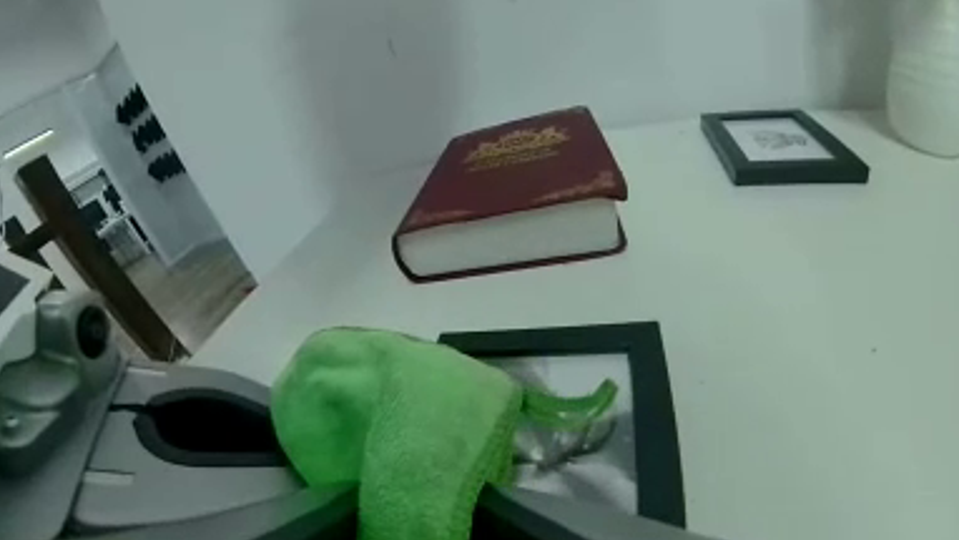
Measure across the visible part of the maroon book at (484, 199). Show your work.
Physical span ≈ 14.9 cm
Endpoints: (407, 214), (622, 175)
Span in pixels = √((622 − 407)² + (214 − 175)²) = 219 px
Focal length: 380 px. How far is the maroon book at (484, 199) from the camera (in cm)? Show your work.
Distance = focal length × physical span ÷ span in pixels = 380 × 14.9 ÷ 219 = 25.9 cm
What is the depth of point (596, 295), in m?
0.210
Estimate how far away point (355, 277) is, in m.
0.332
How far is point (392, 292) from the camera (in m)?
0.290
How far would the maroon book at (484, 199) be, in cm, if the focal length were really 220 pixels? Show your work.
Distance = focal length × physical span ÷ span in pixels = 220 × 14.9 ÷ 219 = 15.0 cm
